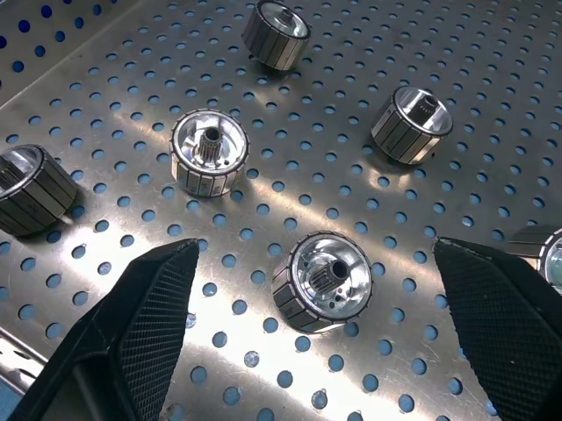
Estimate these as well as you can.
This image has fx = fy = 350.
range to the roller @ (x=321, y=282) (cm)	14
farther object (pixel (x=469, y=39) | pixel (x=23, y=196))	pixel (x=469, y=39)
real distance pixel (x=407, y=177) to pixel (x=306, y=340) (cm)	11
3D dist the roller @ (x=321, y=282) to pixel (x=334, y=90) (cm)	14
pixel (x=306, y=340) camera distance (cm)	16
